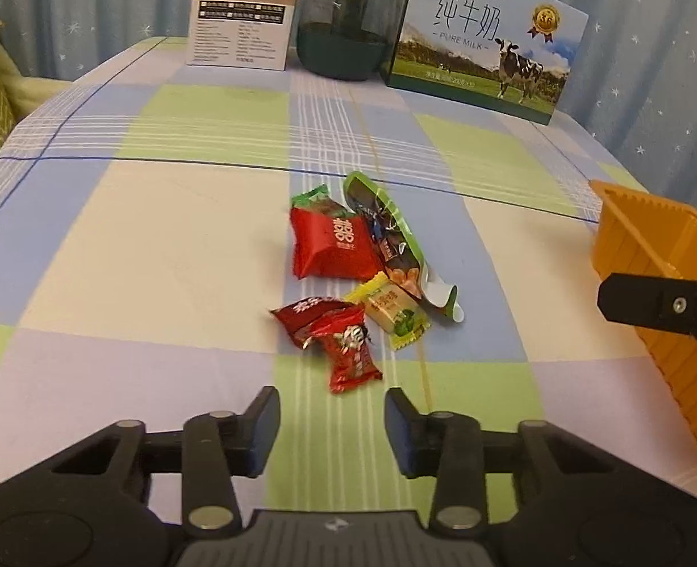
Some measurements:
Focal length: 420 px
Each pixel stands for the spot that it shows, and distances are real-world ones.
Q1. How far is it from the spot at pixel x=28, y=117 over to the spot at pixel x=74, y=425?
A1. 36.4 cm

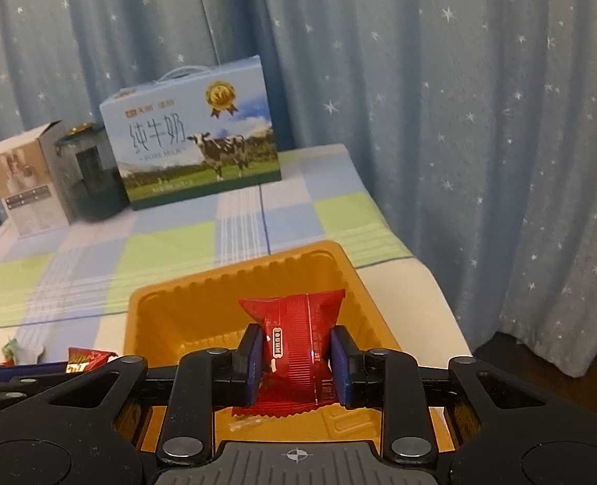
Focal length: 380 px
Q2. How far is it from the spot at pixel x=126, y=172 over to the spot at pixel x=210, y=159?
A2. 15.0 cm

